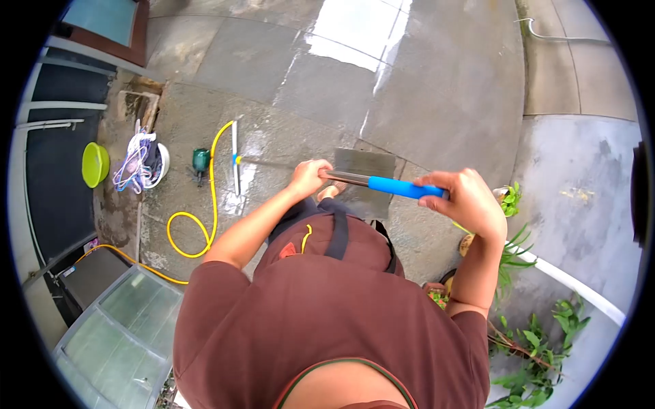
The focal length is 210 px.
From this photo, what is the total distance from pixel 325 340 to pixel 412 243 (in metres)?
1.510

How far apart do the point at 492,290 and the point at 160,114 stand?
194.5 cm

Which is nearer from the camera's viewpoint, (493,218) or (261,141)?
(493,218)

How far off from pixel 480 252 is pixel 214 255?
464mm

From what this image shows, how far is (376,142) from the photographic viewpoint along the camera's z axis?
4.414ft

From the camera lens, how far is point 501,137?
4.548 ft

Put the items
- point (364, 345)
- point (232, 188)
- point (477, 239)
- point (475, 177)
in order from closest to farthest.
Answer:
point (364, 345) → point (475, 177) → point (477, 239) → point (232, 188)

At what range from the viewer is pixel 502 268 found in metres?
1.107

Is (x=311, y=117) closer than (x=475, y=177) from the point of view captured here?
No

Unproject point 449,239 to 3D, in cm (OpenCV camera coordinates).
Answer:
(104.5, 39.5, 155.7)

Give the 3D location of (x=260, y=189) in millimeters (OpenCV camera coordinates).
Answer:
(-435, -23, 1308)

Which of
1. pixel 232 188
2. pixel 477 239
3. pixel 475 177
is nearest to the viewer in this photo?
pixel 475 177

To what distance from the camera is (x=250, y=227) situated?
393 mm

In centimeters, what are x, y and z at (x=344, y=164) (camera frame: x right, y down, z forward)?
(10.5, -18.8, 136.2)

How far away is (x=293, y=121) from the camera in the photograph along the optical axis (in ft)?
4.140

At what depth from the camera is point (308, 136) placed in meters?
1.293

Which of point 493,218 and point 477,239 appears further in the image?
point 477,239

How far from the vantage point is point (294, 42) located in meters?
1.131

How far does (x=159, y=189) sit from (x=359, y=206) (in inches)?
59.93

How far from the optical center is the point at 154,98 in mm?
1024

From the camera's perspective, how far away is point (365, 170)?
137.0cm

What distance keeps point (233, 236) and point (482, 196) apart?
42.2cm

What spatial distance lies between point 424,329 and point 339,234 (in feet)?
0.748
